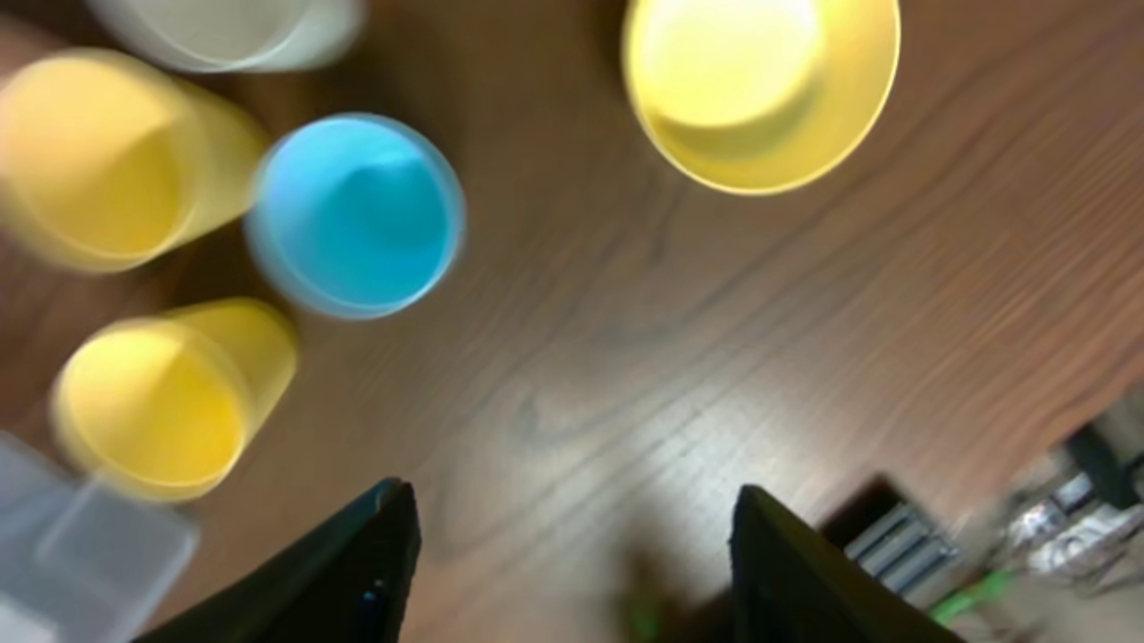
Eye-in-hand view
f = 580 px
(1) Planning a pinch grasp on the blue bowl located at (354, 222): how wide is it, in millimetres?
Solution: About 77 mm.
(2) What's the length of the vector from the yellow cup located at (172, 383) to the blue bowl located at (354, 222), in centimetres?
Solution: About 12.1 cm.
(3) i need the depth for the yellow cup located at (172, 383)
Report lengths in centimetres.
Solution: About 28.5 cm.
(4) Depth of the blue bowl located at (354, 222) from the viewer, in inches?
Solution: About 11.3 in.
